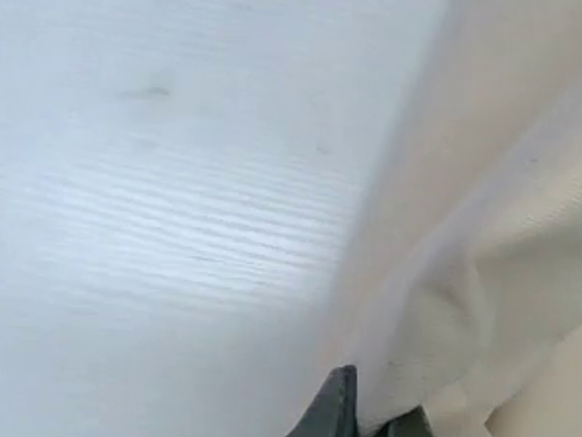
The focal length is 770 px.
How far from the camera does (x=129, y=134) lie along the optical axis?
306 millimetres

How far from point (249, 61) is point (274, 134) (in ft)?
0.10

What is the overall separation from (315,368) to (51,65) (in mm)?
151

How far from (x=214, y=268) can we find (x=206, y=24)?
0.311 feet

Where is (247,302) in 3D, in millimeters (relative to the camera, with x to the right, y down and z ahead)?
(-16, 33, 300)

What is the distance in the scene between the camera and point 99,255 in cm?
30.0

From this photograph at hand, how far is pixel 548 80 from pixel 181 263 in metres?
0.16

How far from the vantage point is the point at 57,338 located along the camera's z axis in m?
0.30

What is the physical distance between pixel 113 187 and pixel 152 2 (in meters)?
0.07

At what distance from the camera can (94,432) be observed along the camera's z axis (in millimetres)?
292

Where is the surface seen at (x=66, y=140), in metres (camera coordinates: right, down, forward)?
(-0.083, -0.028, 0.305)

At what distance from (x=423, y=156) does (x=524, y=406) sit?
0.350ft

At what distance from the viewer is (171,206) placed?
303 mm

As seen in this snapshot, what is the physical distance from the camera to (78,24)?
0.31 metres

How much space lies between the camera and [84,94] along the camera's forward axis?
307 millimetres

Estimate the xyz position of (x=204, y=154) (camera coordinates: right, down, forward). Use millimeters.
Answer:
(-32, -24, 306)

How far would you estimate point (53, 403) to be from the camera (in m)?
0.29

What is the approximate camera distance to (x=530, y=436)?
0.929 ft
